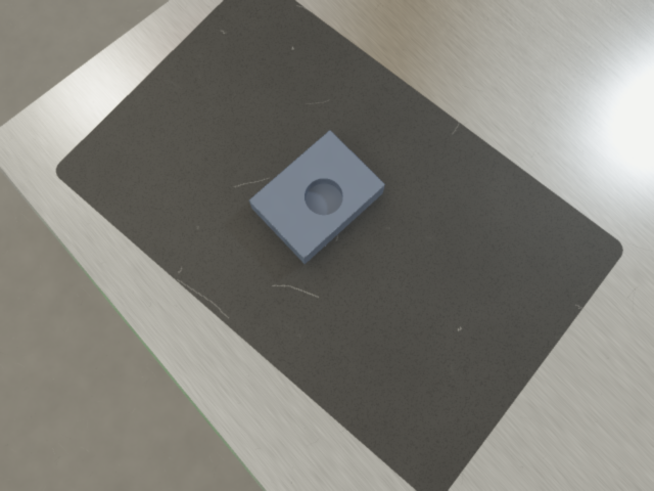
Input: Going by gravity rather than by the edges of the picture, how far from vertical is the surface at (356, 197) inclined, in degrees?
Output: 90
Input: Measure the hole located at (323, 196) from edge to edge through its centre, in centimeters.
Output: 2.8
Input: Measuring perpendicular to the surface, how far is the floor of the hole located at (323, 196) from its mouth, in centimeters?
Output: 1.1
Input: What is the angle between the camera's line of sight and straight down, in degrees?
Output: 14
